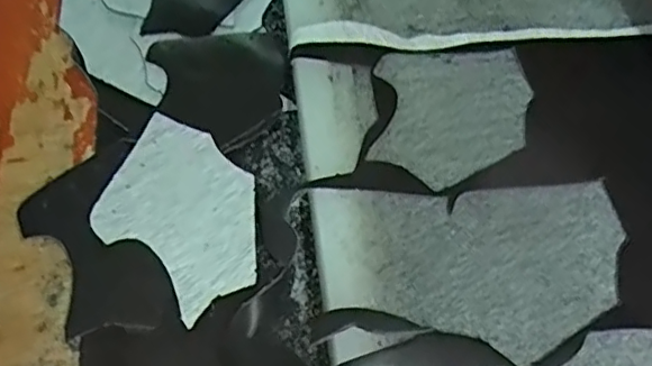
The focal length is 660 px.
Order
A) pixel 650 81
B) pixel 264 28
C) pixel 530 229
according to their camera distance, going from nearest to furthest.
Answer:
pixel 530 229, pixel 650 81, pixel 264 28

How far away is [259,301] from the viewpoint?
15.65 inches

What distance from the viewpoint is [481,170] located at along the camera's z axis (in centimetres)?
43.2

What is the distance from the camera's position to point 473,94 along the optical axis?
454 millimetres

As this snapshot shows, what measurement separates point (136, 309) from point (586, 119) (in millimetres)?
315

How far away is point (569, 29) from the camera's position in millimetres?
490

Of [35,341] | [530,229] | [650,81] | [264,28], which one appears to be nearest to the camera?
[35,341]

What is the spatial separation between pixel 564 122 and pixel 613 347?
0.504 feet

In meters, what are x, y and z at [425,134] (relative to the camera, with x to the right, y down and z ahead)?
(0.065, -0.032, 0.437)

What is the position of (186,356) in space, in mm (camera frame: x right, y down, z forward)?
(-80, 100, 381)

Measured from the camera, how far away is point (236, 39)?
0.526 m

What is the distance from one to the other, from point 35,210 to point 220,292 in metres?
0.118

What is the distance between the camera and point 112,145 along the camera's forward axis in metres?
0.424

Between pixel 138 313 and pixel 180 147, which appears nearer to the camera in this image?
pixel 138 313

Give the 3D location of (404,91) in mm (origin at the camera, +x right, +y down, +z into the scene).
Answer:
(54, -63, 458)

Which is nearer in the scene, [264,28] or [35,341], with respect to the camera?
[35,341]

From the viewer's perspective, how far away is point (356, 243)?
0.394 meters

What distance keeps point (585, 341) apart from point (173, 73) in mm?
324

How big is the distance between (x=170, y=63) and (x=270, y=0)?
11.8cm

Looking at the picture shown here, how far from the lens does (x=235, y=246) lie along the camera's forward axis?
1.373 feet

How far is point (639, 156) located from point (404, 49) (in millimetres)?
171

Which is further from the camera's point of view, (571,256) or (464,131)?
(464,131)

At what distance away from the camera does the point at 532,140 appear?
0.440 metres
